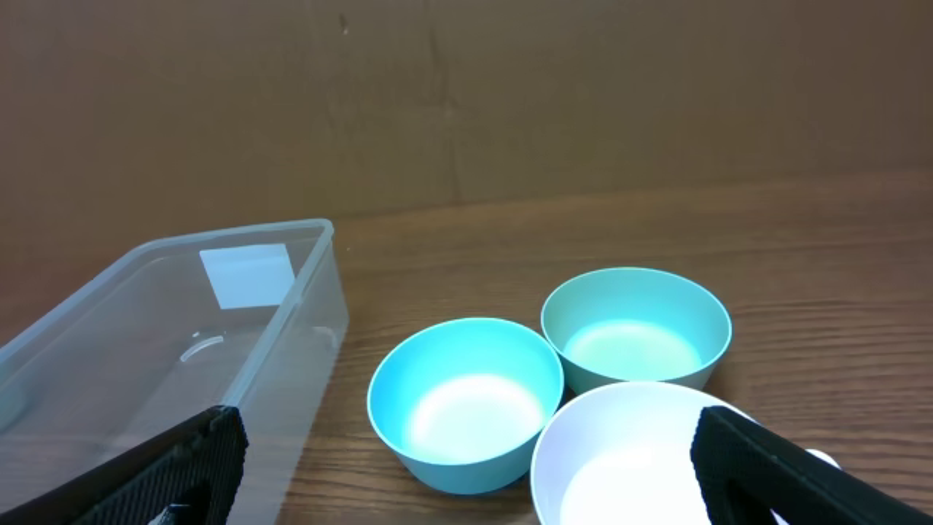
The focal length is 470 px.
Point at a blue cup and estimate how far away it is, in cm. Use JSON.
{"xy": [636, 325], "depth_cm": 37.1}
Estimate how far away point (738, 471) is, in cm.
8.0
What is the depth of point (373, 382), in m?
0.300
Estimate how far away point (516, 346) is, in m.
0.327
